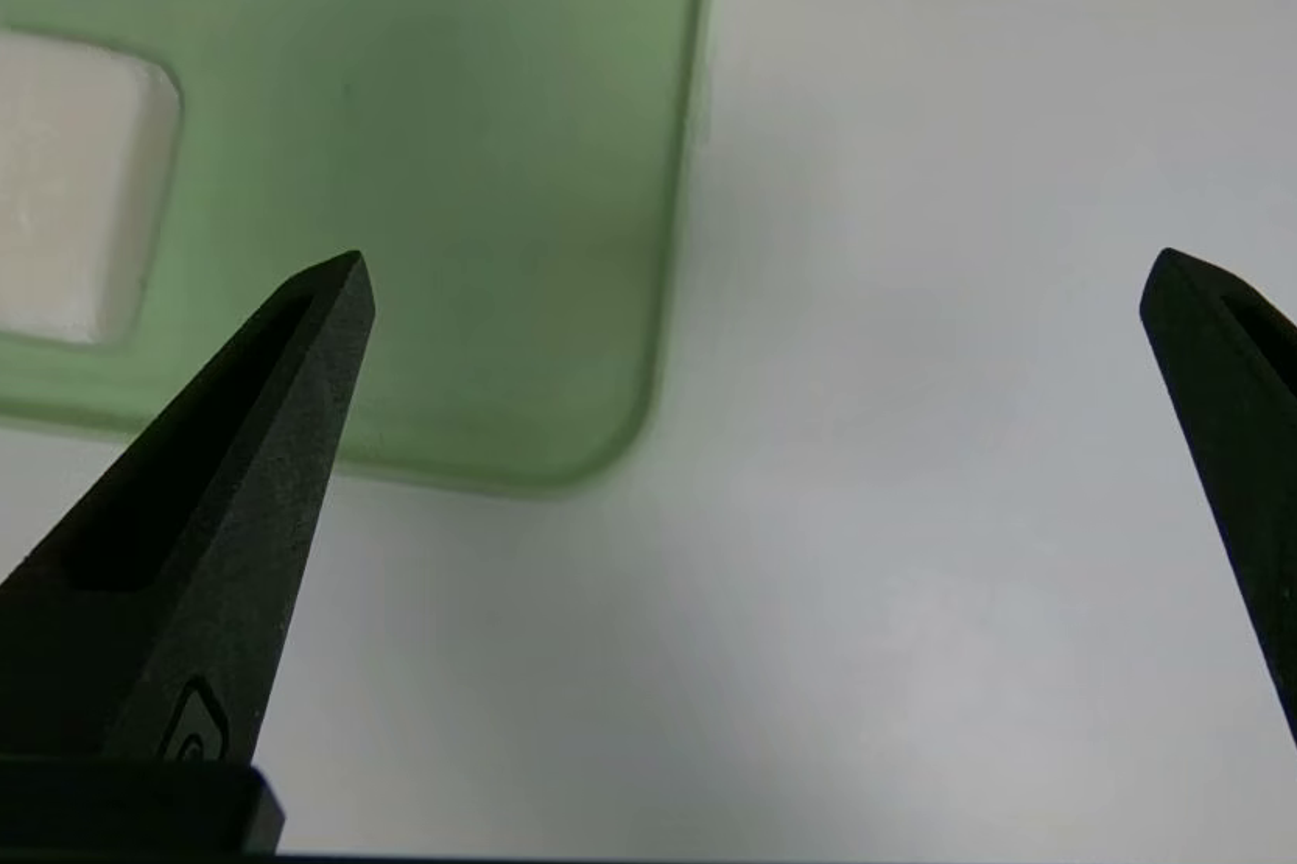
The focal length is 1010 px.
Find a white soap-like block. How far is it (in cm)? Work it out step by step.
Position in the image: (59, 112)
Opposite edges: (13, 331), (74, 43)
Size in the image = sqrt((74 - 13)^2 + (331 - 43)^2) = 294 px
True size: about 8.5 cm
Depth = focal length * true size / size in the image = 1010 * 8.5 / 294 = 29.2 cm
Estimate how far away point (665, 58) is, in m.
0.311
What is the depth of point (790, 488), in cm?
30.1
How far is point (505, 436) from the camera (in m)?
0.304
